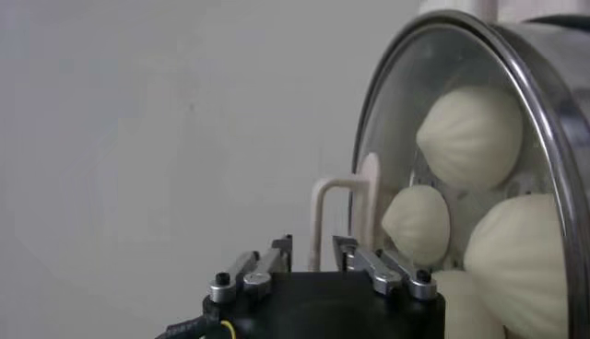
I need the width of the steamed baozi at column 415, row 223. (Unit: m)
0.06 metres
